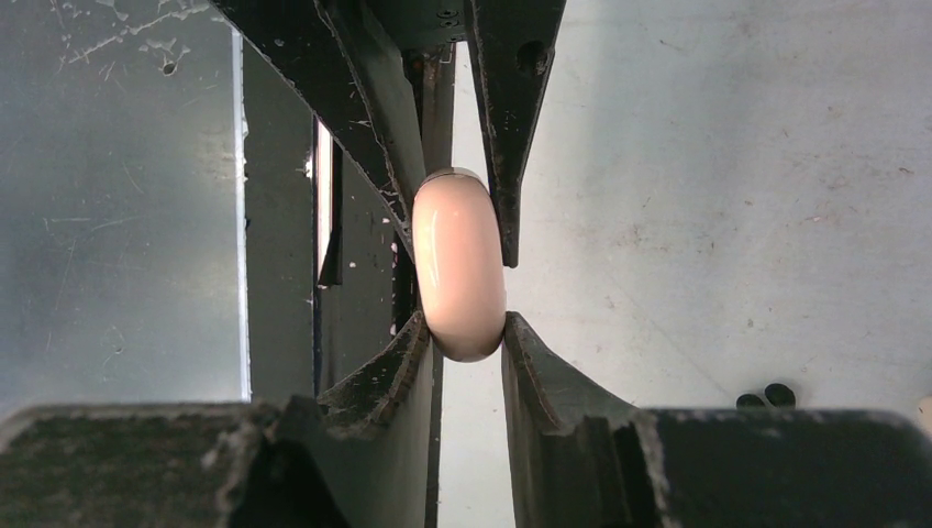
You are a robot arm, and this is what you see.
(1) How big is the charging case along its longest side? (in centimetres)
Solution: 5.2
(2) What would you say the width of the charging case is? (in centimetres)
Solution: 2.2
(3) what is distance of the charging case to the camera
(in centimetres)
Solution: 11.8
